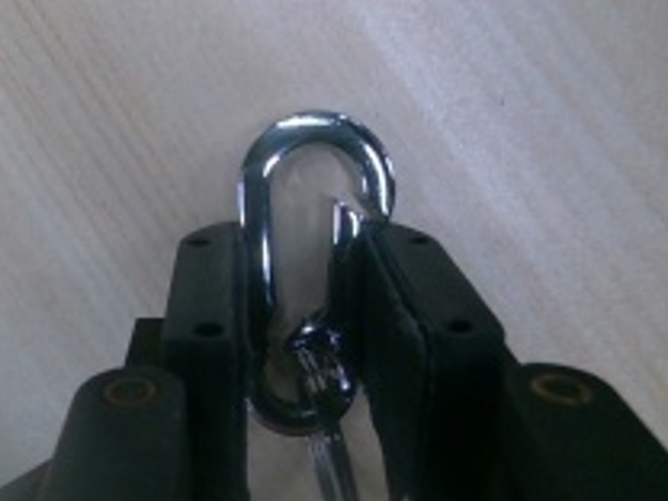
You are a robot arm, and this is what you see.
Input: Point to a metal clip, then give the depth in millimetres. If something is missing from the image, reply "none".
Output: (309, 200), 92 mm
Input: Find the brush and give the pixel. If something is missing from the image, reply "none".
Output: none
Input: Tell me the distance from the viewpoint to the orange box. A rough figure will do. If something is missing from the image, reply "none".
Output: none
